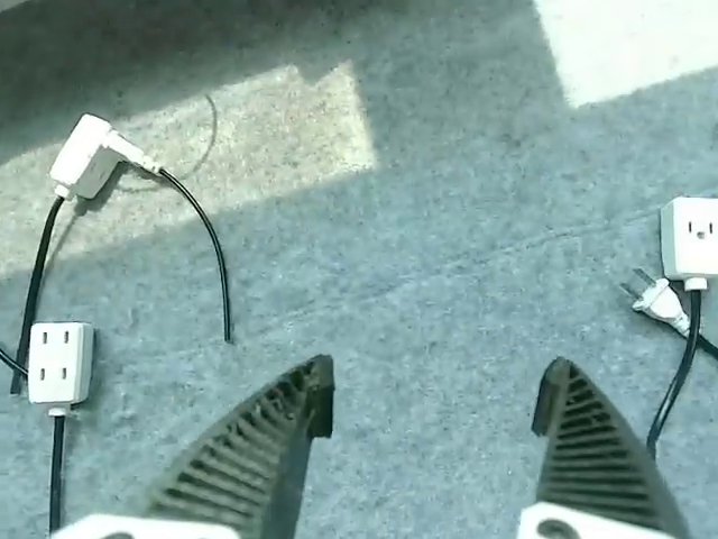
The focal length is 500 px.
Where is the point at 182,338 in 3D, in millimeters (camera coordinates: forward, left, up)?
(325, 121, -44)

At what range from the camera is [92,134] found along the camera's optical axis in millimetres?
328

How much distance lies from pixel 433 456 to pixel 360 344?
8.0cm

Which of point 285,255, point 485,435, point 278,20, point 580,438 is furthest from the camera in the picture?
point 278,20

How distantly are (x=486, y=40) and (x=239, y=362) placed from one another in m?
0.277

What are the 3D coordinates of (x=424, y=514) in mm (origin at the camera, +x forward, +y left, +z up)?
(296, -31, -142)

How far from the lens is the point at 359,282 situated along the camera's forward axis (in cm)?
32.6

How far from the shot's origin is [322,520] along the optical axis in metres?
0.298

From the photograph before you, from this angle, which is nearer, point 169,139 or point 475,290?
point 475,290

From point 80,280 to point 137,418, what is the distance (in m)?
0.100

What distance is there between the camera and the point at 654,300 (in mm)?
304

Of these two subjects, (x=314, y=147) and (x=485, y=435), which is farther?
(x=314, y=147)

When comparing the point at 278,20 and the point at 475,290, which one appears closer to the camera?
the point at 475,290

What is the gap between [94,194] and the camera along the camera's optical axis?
1.133ft

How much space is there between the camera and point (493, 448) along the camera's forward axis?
0.302 meters

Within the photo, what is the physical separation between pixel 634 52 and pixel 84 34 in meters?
0.397

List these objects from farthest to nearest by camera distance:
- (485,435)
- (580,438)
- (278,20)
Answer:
(278,20) → (485,435) → (580,438)

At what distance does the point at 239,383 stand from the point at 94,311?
0.355 feet

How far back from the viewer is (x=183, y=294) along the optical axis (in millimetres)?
331

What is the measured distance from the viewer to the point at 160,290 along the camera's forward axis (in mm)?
332

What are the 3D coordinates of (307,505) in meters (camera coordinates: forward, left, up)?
(0.300, 0.038, -0.139)

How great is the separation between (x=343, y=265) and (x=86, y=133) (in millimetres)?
187

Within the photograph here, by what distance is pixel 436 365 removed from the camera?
313 mm
